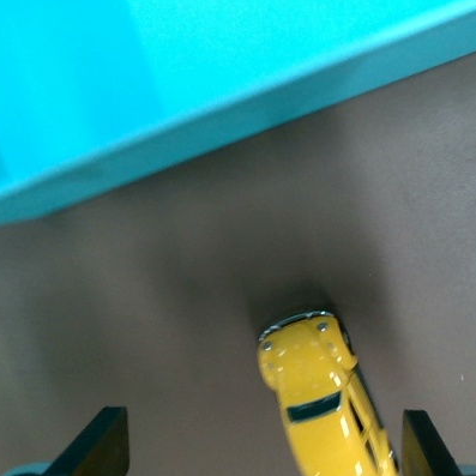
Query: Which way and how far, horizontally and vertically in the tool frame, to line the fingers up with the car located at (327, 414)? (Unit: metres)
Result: 0.025 m to the right; 0.021 m down.
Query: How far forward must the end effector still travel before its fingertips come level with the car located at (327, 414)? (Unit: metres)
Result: Approx. 0.049 m.
